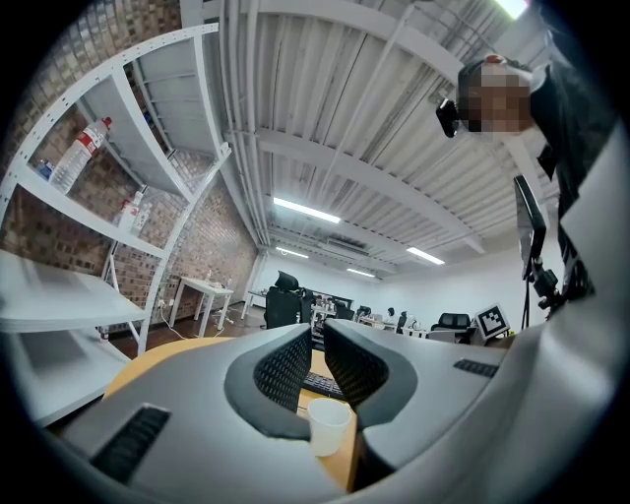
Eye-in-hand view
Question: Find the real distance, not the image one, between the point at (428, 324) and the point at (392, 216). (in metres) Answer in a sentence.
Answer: It's about 3.1 m.

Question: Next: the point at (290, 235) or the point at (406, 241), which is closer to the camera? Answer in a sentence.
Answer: The point at (406, 241) is nearer.

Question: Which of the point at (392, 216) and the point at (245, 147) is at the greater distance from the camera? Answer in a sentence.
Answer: It would be the point at (392, 216).

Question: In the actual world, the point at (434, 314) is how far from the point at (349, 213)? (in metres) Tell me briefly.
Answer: Roughly 3.5 m.

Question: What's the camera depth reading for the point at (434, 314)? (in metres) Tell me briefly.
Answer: 3.2 m from the camera.

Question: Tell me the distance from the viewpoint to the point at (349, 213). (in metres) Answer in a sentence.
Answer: It's 3.0 m away.

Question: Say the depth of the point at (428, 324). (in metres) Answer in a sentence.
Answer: It's roughly 3.2 m from the lens.

